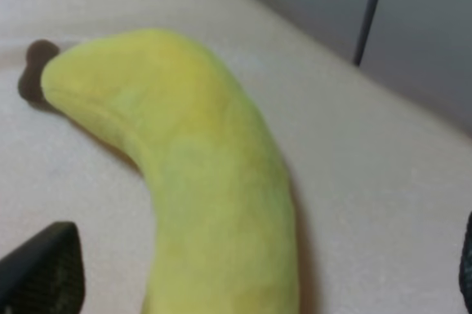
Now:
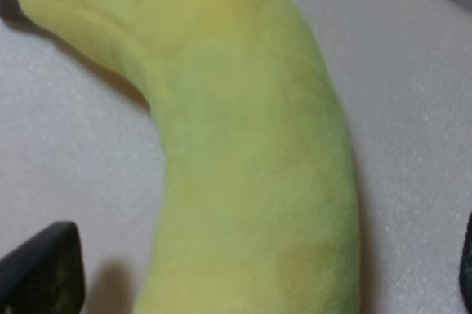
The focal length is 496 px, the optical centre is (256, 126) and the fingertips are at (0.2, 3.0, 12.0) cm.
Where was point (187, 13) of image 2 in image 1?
[174, 117]
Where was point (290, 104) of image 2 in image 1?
[245, 184]
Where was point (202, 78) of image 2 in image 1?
[184, 165]
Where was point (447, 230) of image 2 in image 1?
[377, 272]
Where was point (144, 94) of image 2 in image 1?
[140, 168]
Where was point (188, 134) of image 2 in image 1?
[174, 206]
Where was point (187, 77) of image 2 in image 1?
[173, 164]
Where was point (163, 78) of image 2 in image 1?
[156, 163]
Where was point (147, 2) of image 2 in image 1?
[145, 106]
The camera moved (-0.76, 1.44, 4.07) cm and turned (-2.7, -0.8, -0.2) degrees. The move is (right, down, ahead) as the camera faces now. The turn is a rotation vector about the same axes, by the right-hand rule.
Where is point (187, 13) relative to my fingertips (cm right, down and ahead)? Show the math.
Same point in image 1: (174, 117)
Lens distortion: small
With the camera's turn undone = (174, 117) rotated by (2.7, 0.8, 0.2) degrees = (181, 93)
Disparity in y = 93 - 13 = 80 px
Pixels from centre = 93 - 126 = -33 px
Depth = (focal length * move down - pixels from centre * move ahead) / disparity = (496 * 1.44 - (-33) * 4.07) / 80 = (714.24 - (-134.31)) / 80 = 848.55 / 80 = 10.6 cm
Right of the camera = (x - centre x) * depth / focal length = (187 - 256) * 10.6 / 496 = -1.5 cm
Down from the camera = (y - centre y) * depth / focal length = (13 - 126) * 10.6 / 496 = -2.4 cm
From the fingertips = (right, down, depth) - fingertips = (-1.5, -2.4, 10.6) - (0.2, 3.0, 12.0) = (-1.7, -5.4, -1.4) cm
Would the fingertips close on that exact spot? no
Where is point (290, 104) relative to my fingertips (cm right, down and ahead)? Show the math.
Same point in image 1: (245, 184)
Lens distortion: small
With the camera's turn undone = (245, 184) rotated by (2.7, 0.8, 0.2) degrees = (252, 160)
Disparity in y = 160 - 104 = 56 px
Pixels from centre = 160 - 126 = 34 px
Depth = (focal length * move down - pixels from centre * move ahead) / disparity = (496 * 1.44 - 34 * 4.07) / 56 = (714.24 - 138.38) / 56 = 575.86 / 56 = 10.3 cm
Right of the camera = (x - centre x) * depth / focal length = (290 - 256) * 10.3 / 496 = 0.7 cm
Down from the camera = (y - centre y) * depth / focal length = (104 - 126) * 10.3 / 496 = -0.5 cm
From the fingertips = (right, down, depth) - fingertips = (0.7, -0.5, 10.3) - (0.2, 3.0, 12.0) = (0.5, -3.5, -1.7) cm
Would the fingertips close on that exact spot? no
